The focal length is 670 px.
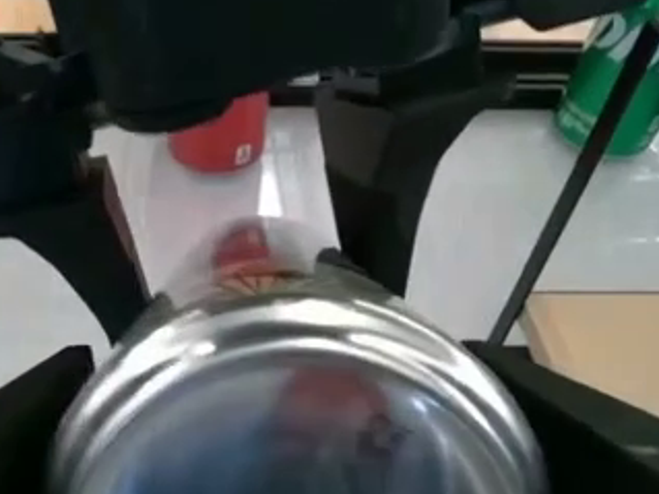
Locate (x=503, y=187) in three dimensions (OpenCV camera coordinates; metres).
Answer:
(0.112, -0.039, 0.469)

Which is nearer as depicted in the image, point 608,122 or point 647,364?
point 608,122

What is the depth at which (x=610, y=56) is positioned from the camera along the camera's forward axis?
464mm

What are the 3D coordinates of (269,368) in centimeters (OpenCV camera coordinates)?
(-0.6, 1.3, 6.8)

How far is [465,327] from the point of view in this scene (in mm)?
375

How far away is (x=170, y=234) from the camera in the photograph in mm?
394

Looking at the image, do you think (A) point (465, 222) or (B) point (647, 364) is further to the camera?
(A) point (465, 222)

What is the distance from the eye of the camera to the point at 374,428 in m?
0.07

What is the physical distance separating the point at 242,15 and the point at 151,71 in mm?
12

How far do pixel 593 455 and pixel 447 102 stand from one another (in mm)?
88

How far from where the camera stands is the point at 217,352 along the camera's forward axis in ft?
0.22

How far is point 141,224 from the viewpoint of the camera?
1.299 ft

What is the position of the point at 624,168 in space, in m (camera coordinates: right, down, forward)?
(0.200, -0.054, 0.502)

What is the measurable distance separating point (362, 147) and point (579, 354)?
0.636 feet

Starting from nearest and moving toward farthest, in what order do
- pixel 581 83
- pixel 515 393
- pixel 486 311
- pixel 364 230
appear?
pixel 515 393
pixel 364 230
pixel 486 311
pixel 581 83

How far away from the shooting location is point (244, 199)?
42.5cm

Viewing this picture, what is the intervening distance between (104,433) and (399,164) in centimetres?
10.6

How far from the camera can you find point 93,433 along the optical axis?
6.7 centimetres

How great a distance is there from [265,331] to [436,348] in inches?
0.76

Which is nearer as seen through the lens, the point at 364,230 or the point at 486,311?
the point at 364,230

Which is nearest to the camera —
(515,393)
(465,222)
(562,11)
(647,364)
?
(515,393)

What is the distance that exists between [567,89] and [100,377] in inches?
19.28

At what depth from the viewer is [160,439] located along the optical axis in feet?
0.22
